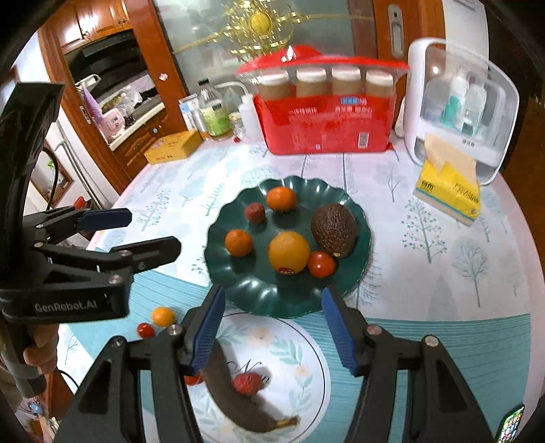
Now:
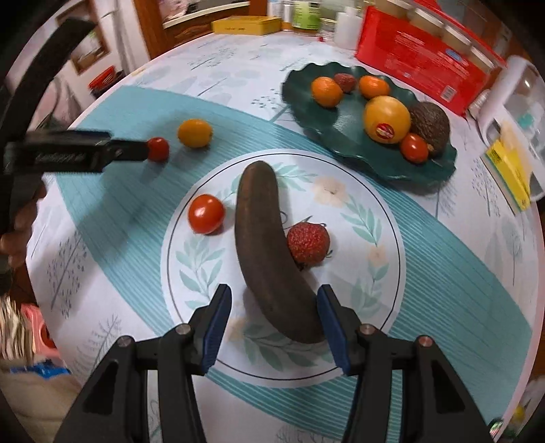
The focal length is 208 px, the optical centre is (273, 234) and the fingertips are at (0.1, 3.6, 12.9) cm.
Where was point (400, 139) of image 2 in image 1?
[304, 266]
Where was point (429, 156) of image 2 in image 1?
[337, 263]
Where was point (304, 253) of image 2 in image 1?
[244, 391]
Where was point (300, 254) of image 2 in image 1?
[243, 392]
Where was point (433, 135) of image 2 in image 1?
[334, 245]
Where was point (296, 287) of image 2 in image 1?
[247, 413]
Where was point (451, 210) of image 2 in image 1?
[374, 296]
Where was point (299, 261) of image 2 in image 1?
[245, 395]
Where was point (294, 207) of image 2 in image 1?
[238, 356]
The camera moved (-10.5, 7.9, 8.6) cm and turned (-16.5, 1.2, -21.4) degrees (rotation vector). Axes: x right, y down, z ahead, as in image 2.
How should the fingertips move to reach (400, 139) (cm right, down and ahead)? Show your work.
Same point in image 1: (304, 266)
Lens distortion: too large to triangulate
Estimated depth ~ 17.3 cm
Right of the camera ~ 13.3 cm
Down from the camera ~ -10.0 cm
Offset = (right, down, depth) - fingertips = (13.3, -10.0, 17.3) - (0.1, 3.6, 12.9) = (13.2, -13.6, 4.4) cm
Between the fingers? no
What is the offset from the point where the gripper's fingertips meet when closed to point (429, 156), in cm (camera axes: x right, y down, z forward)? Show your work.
Same point in image 1: (337, 263)
Lens distortion: too large to triangulate
Estimated depth ~ 18.3 cm
Right of the camera ~ 18.4 cm
Down from the camera ~ -9.2 cm
Offset = (right, down, depth) - fingertips = (18.4, -9.2, 18.3) - (0.1, 3.6, 12.9) = (18.3, -12.8, 5.4) cm
Between the fingers? no
